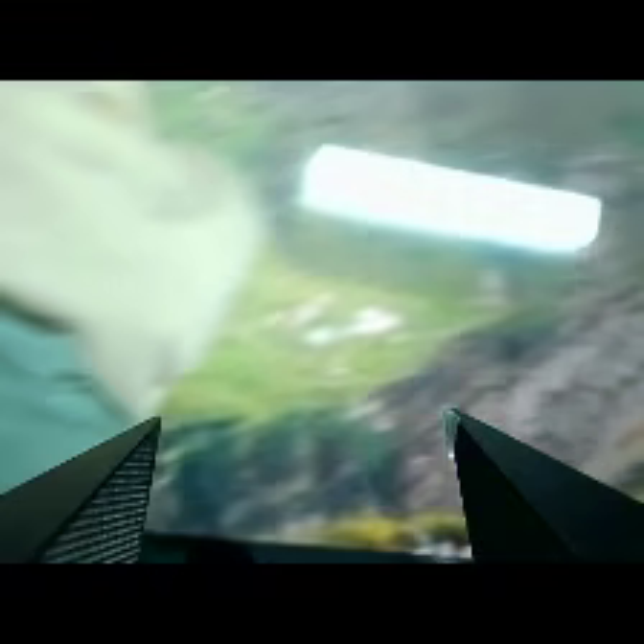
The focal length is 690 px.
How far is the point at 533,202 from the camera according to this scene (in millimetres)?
400

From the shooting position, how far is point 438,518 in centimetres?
41.8

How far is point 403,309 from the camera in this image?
39.3cm

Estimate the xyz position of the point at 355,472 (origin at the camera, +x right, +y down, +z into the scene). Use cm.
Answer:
(3.2, 8.1, 40.2)

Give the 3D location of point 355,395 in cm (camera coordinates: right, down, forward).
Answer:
(3.1, 3.5, 39.4)

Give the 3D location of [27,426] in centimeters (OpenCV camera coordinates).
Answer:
(-14.3, 4.9, 36.1)

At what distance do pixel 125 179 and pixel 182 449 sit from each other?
14.8 cm

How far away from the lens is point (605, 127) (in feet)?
1.327

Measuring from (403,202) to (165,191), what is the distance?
0.429ft

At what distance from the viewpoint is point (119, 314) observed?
14.33 inches

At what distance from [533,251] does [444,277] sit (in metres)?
0.057

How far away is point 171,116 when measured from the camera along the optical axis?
1.177 ft

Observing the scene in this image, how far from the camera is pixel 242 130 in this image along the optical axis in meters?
0.366

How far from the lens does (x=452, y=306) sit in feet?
1.305

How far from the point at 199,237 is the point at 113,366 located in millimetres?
83

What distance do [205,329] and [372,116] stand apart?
0.486 feet

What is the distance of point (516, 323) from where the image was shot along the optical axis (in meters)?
0.407

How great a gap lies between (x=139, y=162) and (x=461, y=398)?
0.736ft
